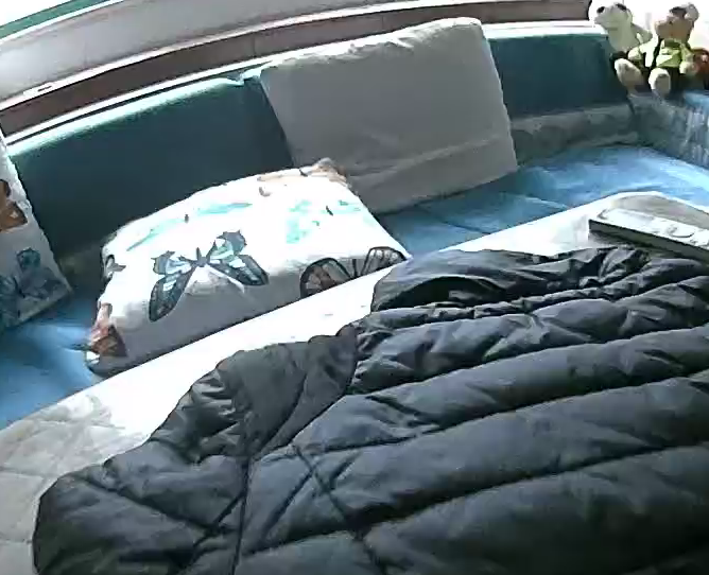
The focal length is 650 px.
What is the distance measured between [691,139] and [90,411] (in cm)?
187.6

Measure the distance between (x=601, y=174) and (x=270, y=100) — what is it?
0.911 metres

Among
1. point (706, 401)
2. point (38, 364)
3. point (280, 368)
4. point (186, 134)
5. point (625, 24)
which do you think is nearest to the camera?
point (706, 401)

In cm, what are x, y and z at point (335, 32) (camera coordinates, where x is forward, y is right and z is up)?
(198.6, -5.9, 82.9)

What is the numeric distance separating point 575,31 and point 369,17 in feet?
2.170

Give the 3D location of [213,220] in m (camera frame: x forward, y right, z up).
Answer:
(1.354, -0.292, 0.149)

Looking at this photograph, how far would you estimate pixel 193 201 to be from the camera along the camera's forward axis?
4.901 feet

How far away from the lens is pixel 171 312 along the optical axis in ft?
3.746

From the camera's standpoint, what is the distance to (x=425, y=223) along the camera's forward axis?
60.43 inches

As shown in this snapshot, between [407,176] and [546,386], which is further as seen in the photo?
[407,176]

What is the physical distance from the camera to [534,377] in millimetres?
282

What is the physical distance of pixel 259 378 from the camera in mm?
314

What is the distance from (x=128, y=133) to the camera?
1.540 meters

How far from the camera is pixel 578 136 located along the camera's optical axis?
6.445 feet

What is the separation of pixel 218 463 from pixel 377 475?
0.071 meters

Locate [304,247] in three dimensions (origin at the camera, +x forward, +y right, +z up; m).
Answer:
(1.217, -0.093, 0.076)

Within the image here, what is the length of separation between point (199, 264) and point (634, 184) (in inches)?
45.19

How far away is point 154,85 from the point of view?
1.805 m

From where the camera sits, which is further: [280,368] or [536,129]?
[536,129]

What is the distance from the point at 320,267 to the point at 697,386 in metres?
0.949

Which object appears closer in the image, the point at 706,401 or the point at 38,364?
the point at 706,401

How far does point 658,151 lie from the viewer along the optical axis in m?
1.919

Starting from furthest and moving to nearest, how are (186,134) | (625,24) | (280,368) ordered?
(625,24), (186,134), (280,368)
